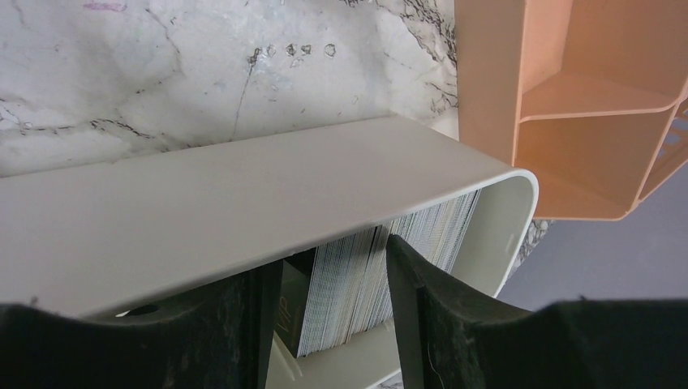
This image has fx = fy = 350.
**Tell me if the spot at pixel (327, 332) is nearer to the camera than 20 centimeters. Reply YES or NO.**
YES

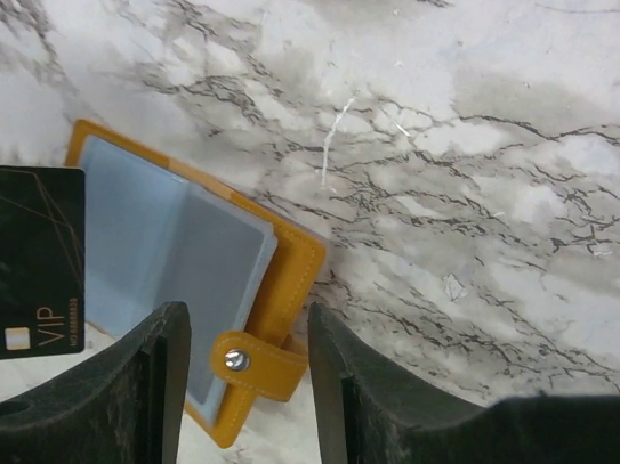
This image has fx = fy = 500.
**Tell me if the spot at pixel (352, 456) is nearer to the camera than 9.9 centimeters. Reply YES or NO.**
YES

